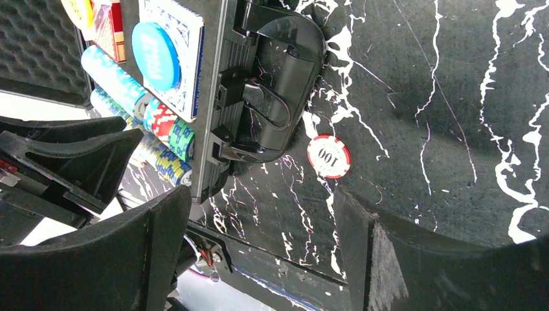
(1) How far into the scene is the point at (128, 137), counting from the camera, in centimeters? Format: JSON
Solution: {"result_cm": 26.2}
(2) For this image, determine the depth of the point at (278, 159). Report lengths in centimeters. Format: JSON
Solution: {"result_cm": 28.2}
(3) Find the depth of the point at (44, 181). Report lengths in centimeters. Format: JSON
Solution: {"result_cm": 19.3}
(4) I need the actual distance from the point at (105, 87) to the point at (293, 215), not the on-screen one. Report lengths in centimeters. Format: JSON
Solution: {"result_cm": 24.7}
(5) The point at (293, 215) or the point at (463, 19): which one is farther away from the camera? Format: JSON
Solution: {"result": "point at (293, 215)"}
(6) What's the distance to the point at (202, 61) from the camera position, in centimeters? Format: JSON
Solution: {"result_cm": 20.8}
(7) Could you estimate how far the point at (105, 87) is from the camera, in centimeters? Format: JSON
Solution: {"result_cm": 30.1}
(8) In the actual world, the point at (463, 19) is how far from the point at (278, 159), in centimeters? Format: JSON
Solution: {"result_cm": 18.2}
